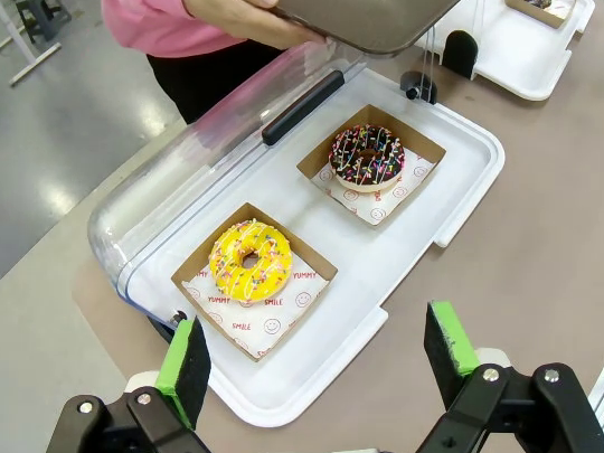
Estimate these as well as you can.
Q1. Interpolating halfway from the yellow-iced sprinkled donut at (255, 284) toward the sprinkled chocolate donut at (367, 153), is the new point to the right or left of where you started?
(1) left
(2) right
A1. 2

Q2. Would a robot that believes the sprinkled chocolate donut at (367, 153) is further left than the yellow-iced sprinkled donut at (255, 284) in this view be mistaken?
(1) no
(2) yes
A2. 2

